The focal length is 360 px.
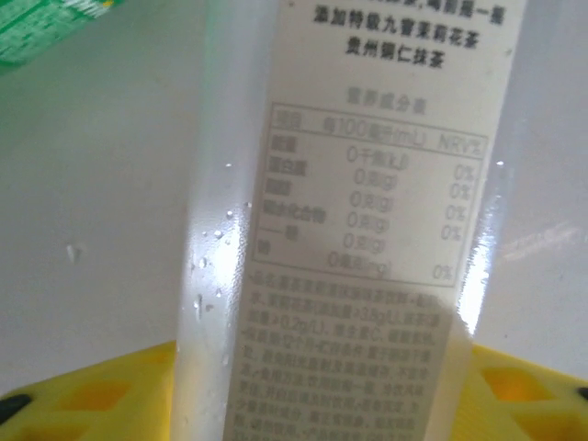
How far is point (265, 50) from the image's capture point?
0.053 m

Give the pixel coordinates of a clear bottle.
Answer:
(367, 230)

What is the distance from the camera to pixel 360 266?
61 millimetres

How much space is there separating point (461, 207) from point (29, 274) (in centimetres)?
13.0

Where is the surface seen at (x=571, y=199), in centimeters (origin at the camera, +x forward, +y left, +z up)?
(10.7, -8.3, 0.6)

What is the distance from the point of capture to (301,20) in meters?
0.052

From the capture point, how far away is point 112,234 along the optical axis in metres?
0.114

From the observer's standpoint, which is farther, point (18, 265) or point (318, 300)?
point (18, 265)

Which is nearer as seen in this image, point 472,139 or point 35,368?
point 472,139

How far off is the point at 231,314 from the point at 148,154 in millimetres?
68

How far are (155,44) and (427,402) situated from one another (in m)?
0.113

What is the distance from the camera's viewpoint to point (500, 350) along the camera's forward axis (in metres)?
0.117

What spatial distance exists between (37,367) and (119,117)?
91mm

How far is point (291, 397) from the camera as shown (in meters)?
0.064

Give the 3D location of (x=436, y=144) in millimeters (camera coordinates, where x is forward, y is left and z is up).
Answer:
(57, -23, 12)

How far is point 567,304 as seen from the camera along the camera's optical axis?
113mm

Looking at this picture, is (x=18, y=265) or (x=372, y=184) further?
(x=18, y=265)

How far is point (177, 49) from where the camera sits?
0.341ft
